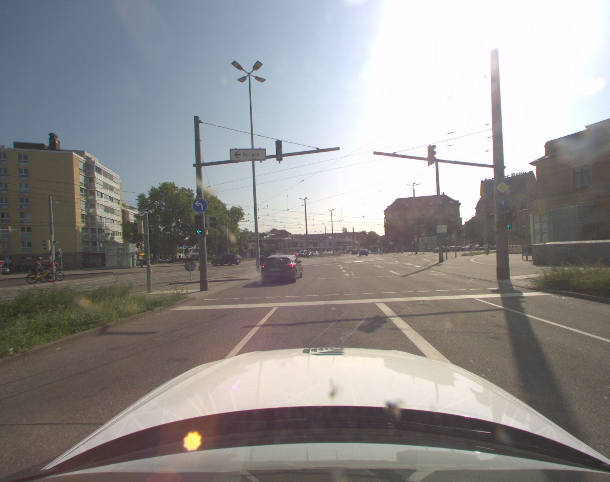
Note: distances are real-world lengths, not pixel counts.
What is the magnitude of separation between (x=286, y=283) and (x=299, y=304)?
5.32 m

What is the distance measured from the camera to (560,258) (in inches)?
594

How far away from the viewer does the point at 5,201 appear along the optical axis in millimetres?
51336

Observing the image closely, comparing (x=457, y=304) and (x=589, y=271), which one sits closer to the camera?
(x=457, y=304)

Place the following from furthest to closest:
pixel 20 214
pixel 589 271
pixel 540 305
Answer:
pixel 20 214
pixel 589 271
pixel 540 305

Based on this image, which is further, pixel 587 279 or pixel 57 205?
pixel 57 205

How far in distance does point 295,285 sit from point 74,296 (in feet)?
24.8

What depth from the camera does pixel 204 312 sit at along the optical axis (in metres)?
6.91

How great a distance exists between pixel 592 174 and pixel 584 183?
576 centimetres

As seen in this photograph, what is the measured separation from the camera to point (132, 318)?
241 inches

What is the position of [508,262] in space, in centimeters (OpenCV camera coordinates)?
(1623, 165, 1929)

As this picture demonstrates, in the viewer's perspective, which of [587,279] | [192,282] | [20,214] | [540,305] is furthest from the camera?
[20,214]

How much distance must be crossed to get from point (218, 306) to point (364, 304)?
13.7ft

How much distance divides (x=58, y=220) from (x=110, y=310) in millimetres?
63401

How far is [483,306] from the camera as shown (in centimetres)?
644

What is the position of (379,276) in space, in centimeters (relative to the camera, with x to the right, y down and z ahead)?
(455, 210, 1511)

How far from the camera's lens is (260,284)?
41.2 ft

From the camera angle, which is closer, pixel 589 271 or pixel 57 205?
pixel 589 271

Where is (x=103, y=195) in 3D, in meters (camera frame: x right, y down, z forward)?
(-46.00, -10.24, 62.16)

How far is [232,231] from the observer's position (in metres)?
77.4

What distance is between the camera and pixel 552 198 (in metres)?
28.0

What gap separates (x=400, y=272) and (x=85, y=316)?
52.3ft

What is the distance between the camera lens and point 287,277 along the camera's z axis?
1228cm
